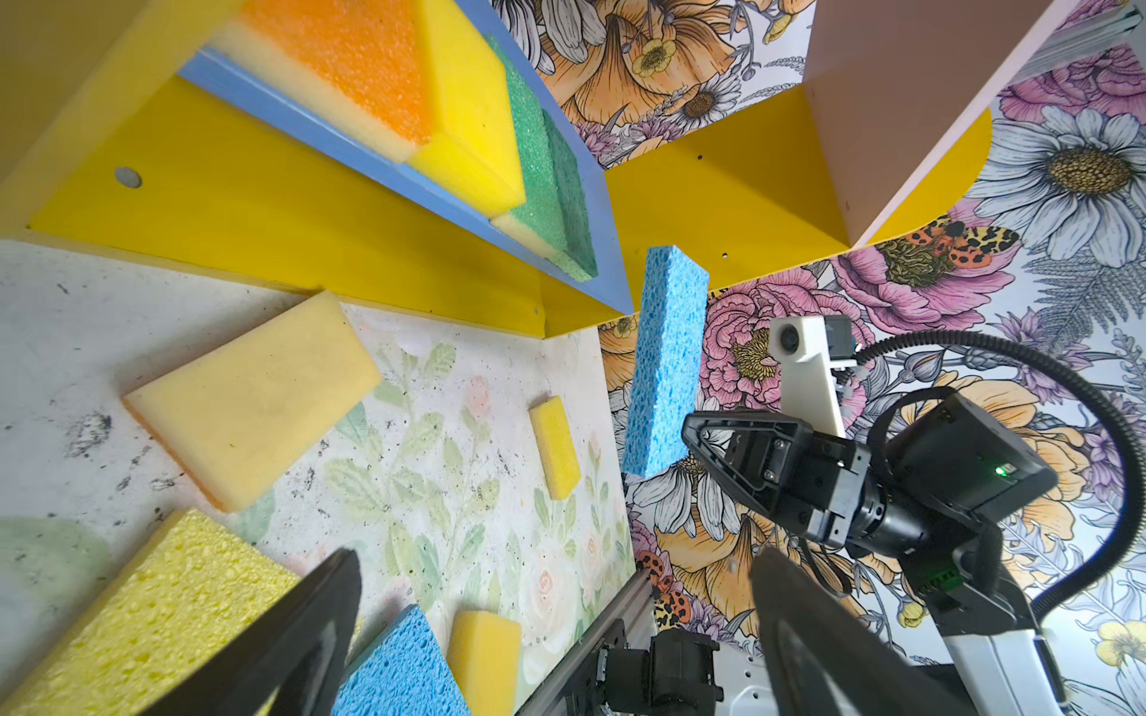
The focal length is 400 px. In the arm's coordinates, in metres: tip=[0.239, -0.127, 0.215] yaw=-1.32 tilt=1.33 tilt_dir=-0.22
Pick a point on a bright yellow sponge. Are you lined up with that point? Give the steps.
Bright yellow sponge: at (471, 162)
Where the gripper would land if it went straight down: (151, 602)
Error right in the image ≈ -0.013 m (measured in the arm's xy plane; from this camera angle, the point appears right of the landing spot)
Error up in the image ≈ 0.157 m
Image right, in the arm's axes = (cos(yaw), sin(yaw)) = (cos(-1.32), sin(-1.32)) = (0.248, -0.969)
Image up, in the arm's axes = (-sin(yaw), cos(yaw)) = (0.969, 0.248)
Move = error right × image right + error up × image up = -0.013 × (0.248, -0.969) + 0.157 × (0.969, 0.248) = (0.149, 0.052) m
Target = tip + move = (0.239, -0.127) + (0.149, 0.052) = (0.388, -0.075) m
Length of the move = √(0.149² + 0.052²) = 0.158 m
Lined up (within 0.02 m)? 0.158 ≥ 0.02, so no
